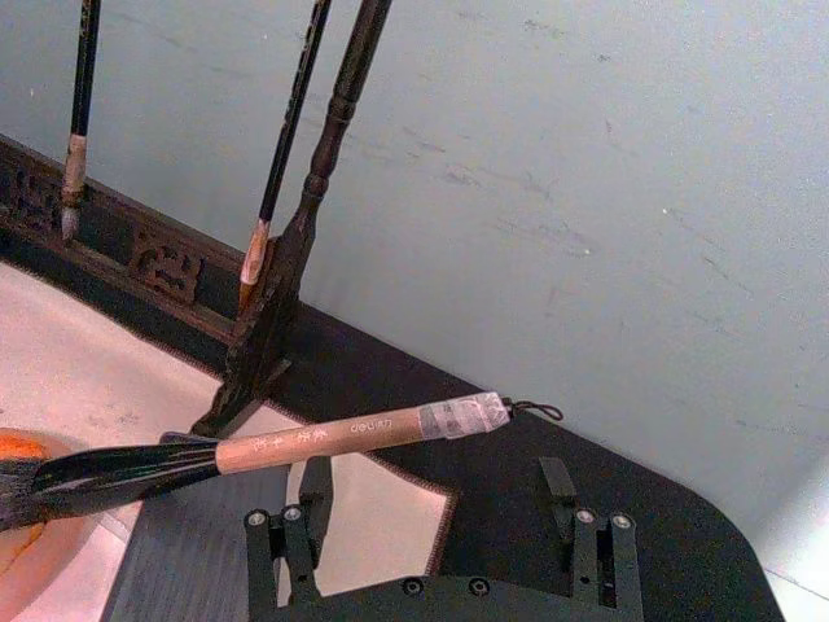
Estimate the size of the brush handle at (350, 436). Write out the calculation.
True size: about 11.2 cm
Edges: (217, 461), (505, 409)
Size in the image = sqrt((505 - 217)^2 + (461 - 409)^2) = 293 px
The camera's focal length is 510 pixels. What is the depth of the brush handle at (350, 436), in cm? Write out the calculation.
Depth = focal length * true size / size in the image = 510 * 11.2 / 293 = 19.5 cm
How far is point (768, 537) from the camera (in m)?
0.45
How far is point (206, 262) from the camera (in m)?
0.31
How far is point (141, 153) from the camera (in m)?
0.49
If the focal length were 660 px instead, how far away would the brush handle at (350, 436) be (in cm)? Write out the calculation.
Depth = focal length * true size / size in the image = 660 * 11.2 / 293 = 25.2 cm
